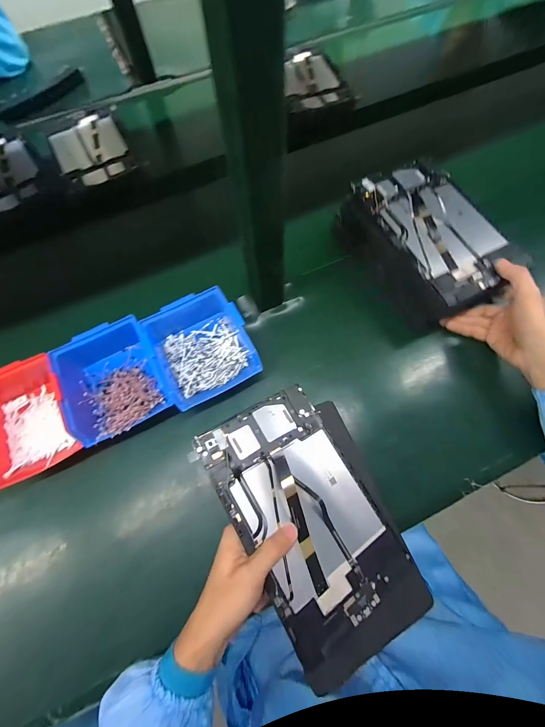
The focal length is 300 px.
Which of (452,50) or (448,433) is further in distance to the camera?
(452,50)

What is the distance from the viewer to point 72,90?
714mm

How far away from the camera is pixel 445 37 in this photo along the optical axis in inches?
45.55

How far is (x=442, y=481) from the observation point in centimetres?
39.1

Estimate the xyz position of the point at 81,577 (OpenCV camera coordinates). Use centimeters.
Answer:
(-24.1, 27.1, 37.7)

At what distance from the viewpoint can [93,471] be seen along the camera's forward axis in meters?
0.405

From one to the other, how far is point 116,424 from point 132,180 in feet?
1.857

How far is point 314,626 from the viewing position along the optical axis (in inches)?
11.11

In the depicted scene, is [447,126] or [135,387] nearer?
[135,387]

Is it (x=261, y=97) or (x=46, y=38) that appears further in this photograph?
(x=46, y=38)

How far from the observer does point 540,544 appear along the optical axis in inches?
35.72

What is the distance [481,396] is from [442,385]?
0.166 ft

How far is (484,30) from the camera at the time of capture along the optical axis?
1.091 m

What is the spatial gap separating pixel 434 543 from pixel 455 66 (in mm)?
1740

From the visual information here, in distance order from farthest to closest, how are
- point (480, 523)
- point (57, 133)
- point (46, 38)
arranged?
point (480, 523), point (46, 38), point (57, 133)

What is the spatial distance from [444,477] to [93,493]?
0.470 m

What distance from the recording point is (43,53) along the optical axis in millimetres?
782

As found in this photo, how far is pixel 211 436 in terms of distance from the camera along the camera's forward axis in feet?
1.102

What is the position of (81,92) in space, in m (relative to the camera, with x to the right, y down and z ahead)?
(-0.468, -0.664, 0.729)

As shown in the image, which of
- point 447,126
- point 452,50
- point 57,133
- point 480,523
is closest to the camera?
point 57,133

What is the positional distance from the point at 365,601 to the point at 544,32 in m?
1.711

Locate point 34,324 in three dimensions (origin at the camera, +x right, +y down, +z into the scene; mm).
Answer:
(-734, -119, 917)

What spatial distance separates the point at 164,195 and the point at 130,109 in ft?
0.581
